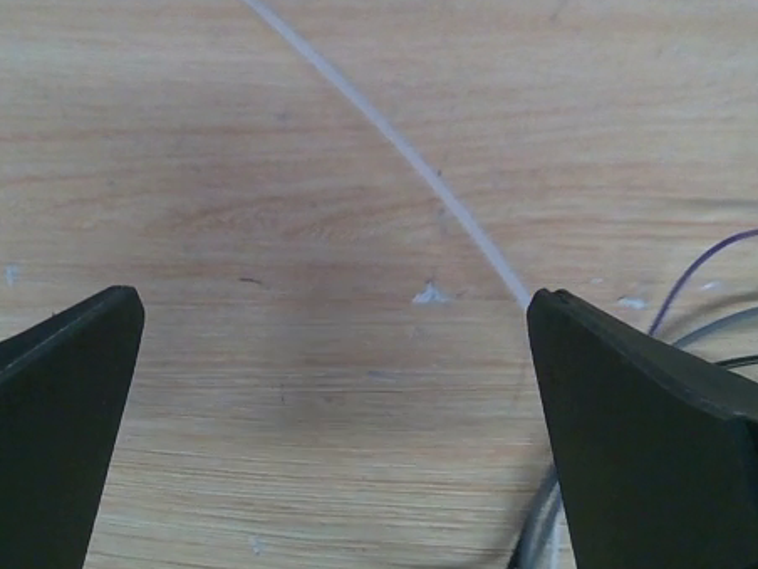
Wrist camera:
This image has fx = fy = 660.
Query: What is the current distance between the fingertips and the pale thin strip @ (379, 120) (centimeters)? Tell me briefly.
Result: 11.2 centimeters, roughly.
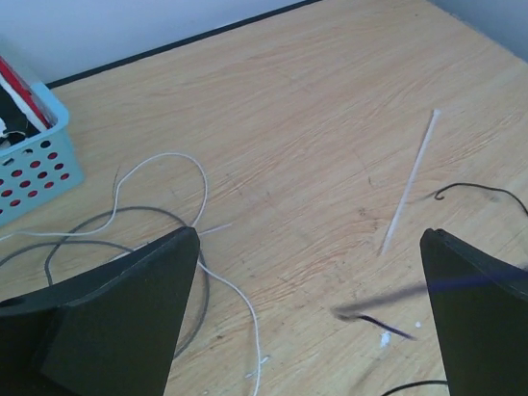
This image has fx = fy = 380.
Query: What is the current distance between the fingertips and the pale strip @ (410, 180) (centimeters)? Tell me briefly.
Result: 31.7 centimeters, roughly.
